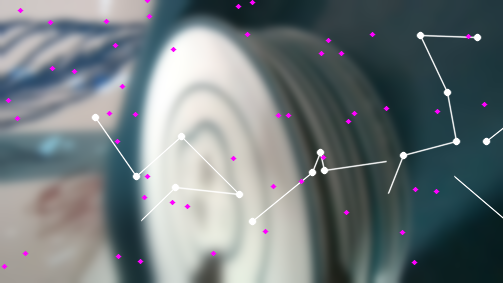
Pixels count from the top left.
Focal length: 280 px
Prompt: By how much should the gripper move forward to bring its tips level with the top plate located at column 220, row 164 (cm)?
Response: 5.9 centimeters

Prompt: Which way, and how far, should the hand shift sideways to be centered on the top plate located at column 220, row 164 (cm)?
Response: left by 2.6 centimeters

